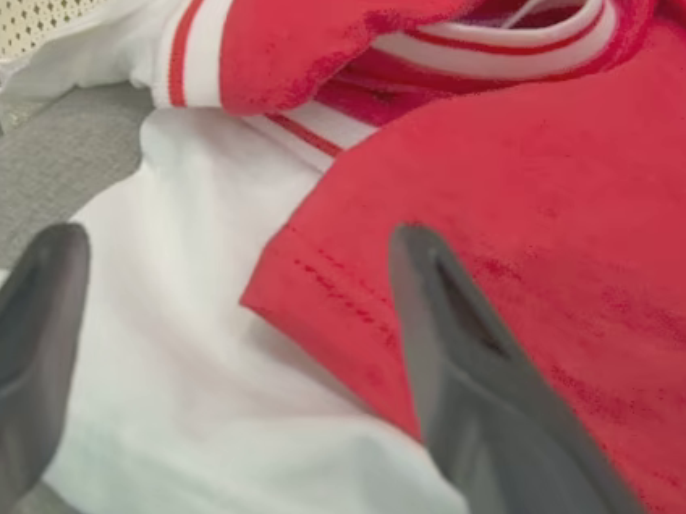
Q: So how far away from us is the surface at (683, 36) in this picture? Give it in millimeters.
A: It's 185 millimeters away.
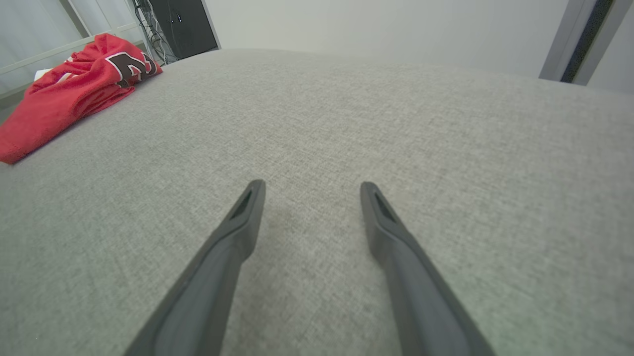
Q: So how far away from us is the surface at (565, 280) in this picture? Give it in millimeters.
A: It's 75 millimeters away.
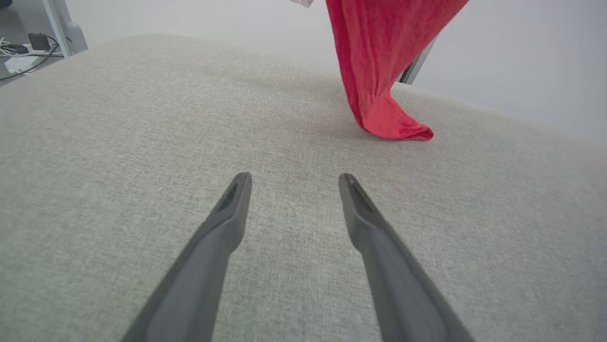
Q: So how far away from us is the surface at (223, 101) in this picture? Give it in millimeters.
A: It's 236 millimeters away.
